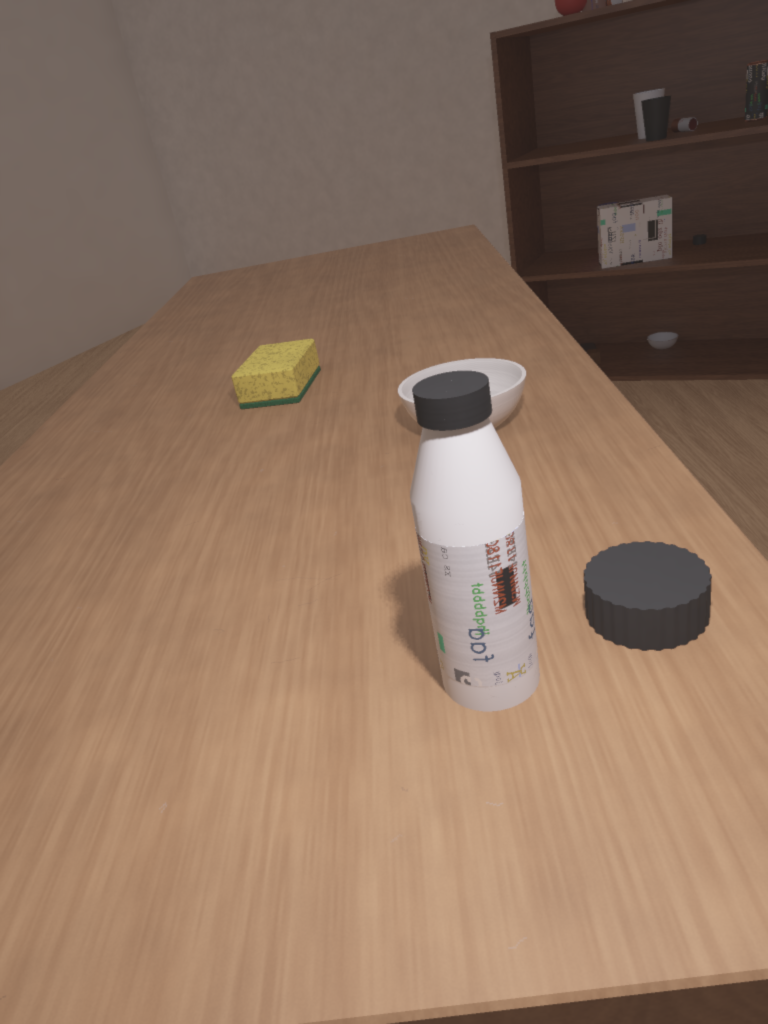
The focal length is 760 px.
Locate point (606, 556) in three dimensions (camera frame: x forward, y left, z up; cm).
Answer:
(39.3, -11.5, -2.3)

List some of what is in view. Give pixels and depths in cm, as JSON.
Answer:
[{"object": "cap", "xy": [647, 595], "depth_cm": 35.9}]

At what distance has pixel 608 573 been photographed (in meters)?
0.379

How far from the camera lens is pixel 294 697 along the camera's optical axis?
1.234 feet

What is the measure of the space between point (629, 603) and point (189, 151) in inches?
177.66

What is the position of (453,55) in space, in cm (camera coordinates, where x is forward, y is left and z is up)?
(339.2, -31.1, 204.3)

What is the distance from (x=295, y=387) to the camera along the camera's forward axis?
0.754m

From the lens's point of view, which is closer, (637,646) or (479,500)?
(479,500)

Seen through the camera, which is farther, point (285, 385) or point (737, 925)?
point (285, 385)

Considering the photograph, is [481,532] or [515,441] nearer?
[481,532]

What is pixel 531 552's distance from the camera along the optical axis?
1.484 feet

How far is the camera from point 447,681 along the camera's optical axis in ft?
1.155

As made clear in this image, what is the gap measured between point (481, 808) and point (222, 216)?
450.6 centimetres

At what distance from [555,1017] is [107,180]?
449.4 cm

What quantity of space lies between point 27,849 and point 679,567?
323mm

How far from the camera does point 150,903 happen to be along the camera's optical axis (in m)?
0.288

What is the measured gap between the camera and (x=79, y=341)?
3922 millimetres

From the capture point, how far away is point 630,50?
84.55 inches
